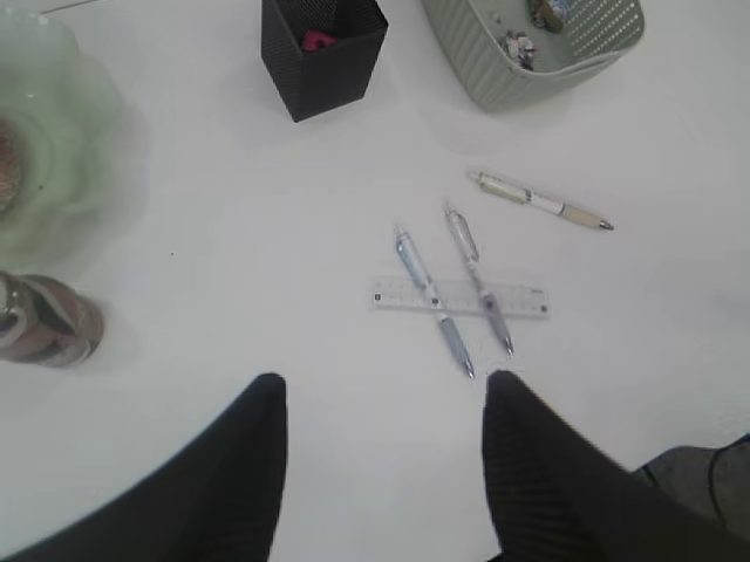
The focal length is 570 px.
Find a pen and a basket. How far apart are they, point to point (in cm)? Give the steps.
Pen: at (407, 252), depth ≈ 49.7 cm
Basket: at (602, 29), depth ≈ 53.3 cm
Offset across the image ≈ 27.3 cm
Depth offset = 53.3 - 49.7 = 3.6 cm
Distance = sqrt(offset across the image^2 + depth offset^2) = sqrt(27.3^2 + 3.6^2) = 27.5 cm
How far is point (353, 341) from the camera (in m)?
0.477
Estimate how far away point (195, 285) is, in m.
0.463
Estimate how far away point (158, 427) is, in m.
0.433
